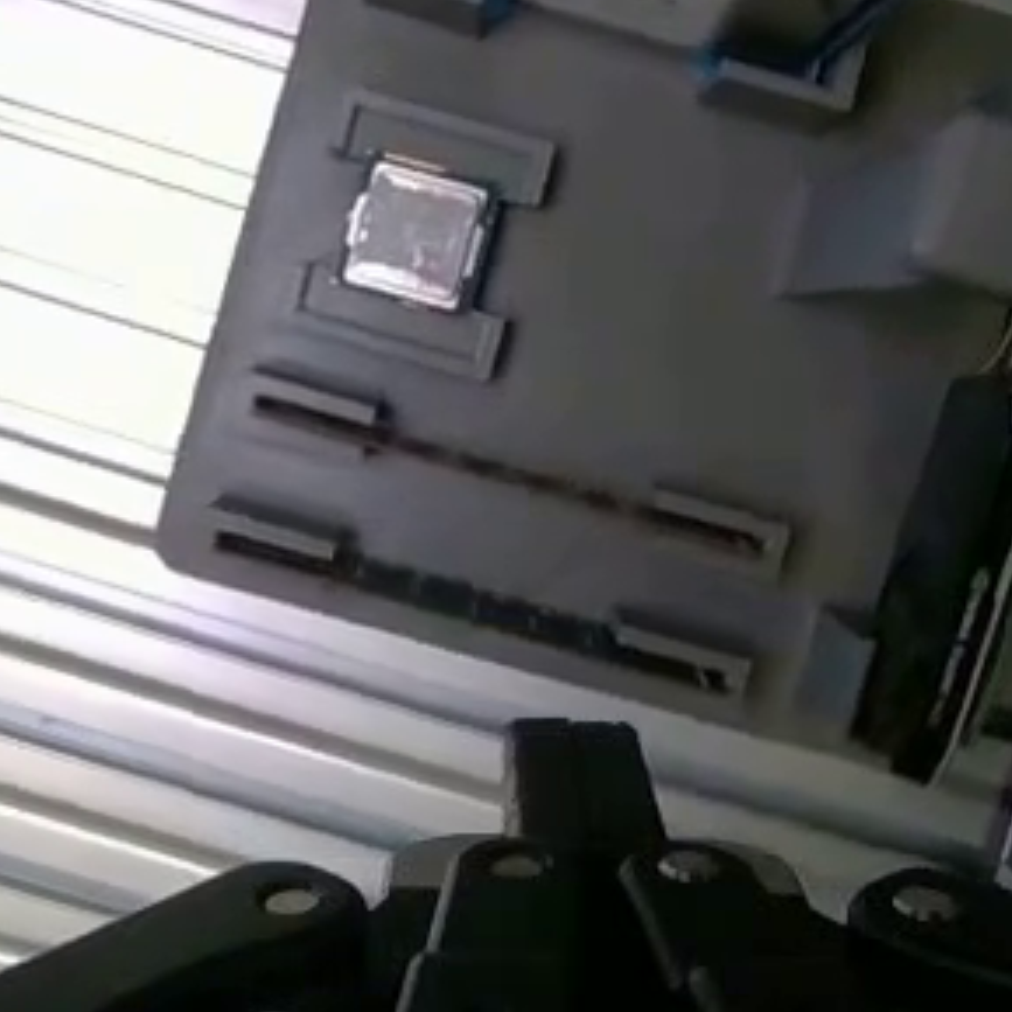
So how far away from us is the small square silver processor chip in this picture in cm?
Answer: Approximately 35.6 centimetres.
Tell me the width of the small square silver processor chip in the real world. (in cm)
Answer: Just about 3.4 centimetres.
Tell me the distance from the viewpoint to the grey moulded parts tray. (in cm)
Answer: Close to 36.8 centimetres.
